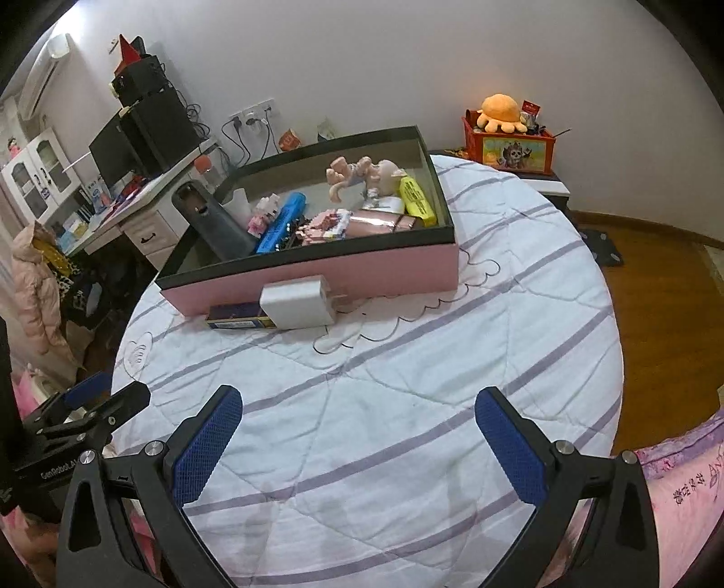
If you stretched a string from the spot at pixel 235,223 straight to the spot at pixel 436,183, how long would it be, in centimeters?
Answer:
21.8 cm or so.
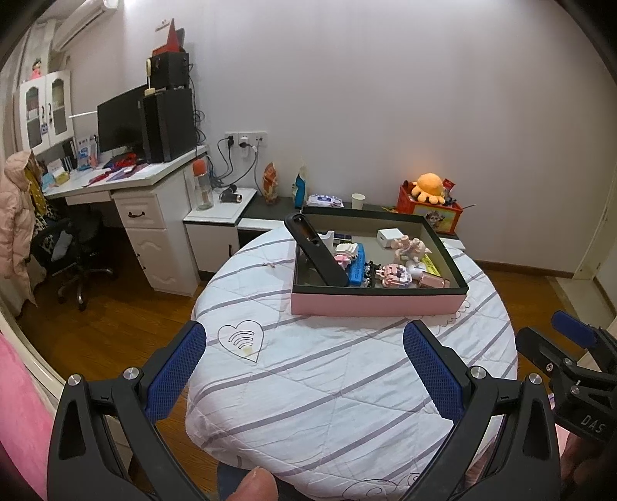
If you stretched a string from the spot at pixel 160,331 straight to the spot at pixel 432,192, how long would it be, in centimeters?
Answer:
159.8 cm or so.
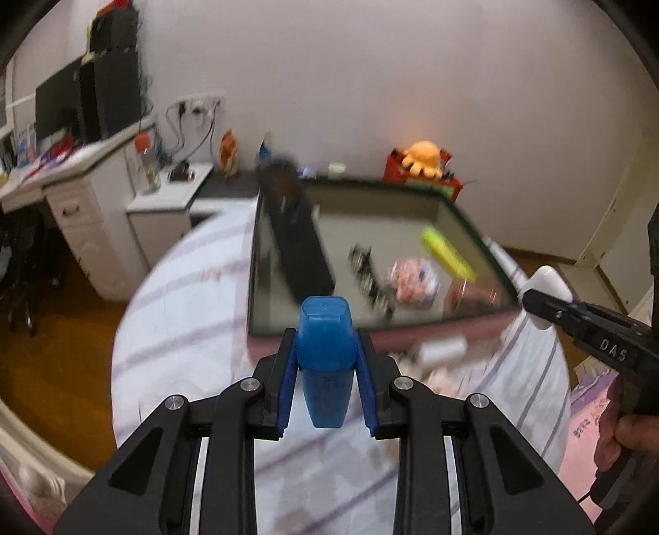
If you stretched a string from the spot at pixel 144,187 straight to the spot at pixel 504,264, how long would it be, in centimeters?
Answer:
121.5 cm or so.
